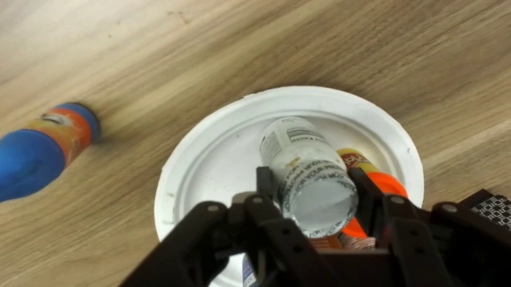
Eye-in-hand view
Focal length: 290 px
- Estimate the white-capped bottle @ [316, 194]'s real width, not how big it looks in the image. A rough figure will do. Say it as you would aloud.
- Thirty-eight millimetres.
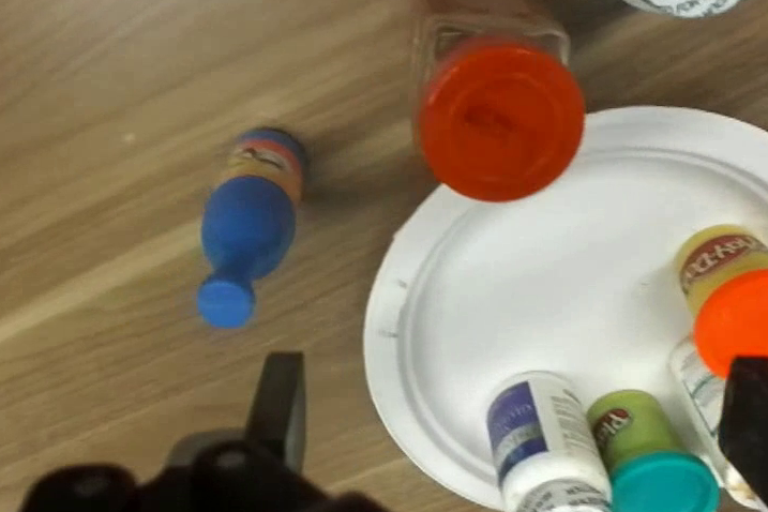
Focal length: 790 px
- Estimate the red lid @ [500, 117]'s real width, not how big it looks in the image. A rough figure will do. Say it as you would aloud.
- Forty-three millimetres.
